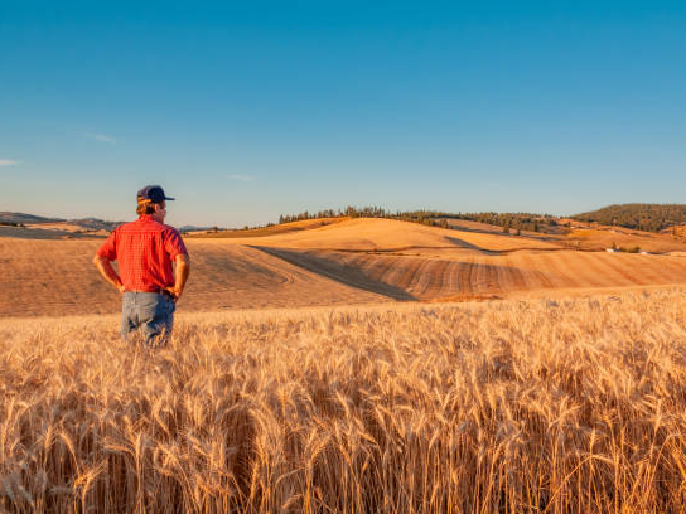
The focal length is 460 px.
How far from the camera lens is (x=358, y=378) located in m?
2.94

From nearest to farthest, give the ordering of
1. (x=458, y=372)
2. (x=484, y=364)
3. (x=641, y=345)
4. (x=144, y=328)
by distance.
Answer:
(x=458, y=372)
(x=484, y=364)
(x=641, y=345)
(x=144, y=328)

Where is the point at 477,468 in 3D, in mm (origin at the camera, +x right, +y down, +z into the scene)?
(605, 951, 2066)

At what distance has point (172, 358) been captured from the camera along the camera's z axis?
3.47 m

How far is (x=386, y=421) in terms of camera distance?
8.11 ft

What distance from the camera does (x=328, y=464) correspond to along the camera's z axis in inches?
83.2

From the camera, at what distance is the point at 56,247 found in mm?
35811

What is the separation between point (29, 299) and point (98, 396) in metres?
27.2

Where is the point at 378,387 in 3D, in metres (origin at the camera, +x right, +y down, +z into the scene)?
(0.22, 0.80, 2.82)

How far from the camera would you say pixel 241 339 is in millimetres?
4564

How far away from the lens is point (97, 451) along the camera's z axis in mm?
2061

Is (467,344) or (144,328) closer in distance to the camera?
(467,344)

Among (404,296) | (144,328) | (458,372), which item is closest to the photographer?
(458,372)

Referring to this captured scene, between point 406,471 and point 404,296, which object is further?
point 404,296

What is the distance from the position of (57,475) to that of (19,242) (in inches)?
1631

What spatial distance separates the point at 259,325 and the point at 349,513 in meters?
4.40

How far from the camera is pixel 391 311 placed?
7796mm

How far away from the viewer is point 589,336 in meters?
4.16

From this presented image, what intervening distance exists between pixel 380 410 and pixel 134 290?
4.04m

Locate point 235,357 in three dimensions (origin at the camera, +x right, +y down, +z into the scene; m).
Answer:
(-0.81, 0.76, 3.50)

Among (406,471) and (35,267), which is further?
(35,267)

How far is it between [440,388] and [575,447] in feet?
2.28

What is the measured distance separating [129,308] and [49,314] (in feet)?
67.2
